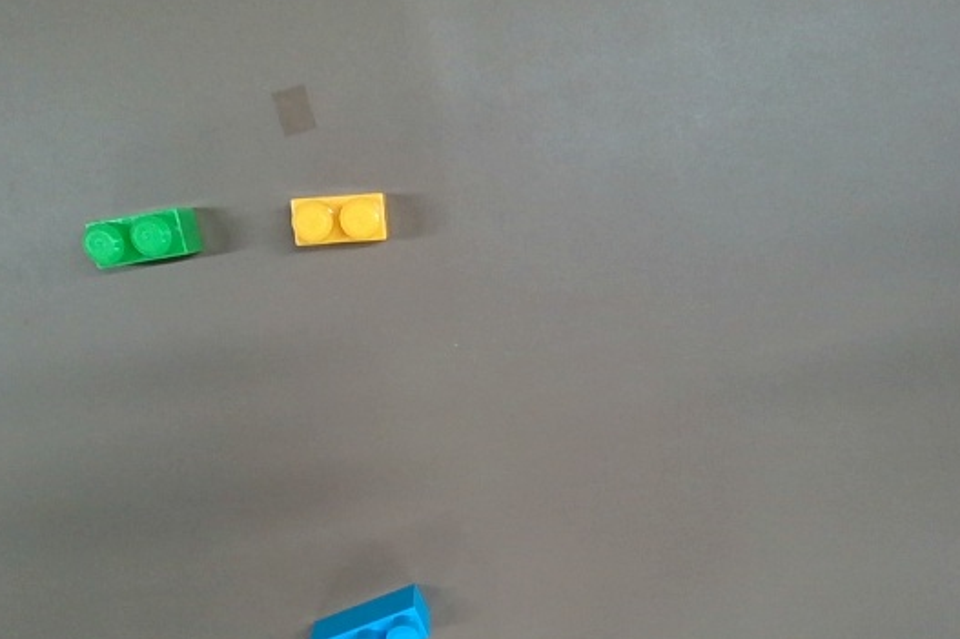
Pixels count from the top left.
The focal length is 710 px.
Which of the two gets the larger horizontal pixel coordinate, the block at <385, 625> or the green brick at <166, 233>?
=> the block
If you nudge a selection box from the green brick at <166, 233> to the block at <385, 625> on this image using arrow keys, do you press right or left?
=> right
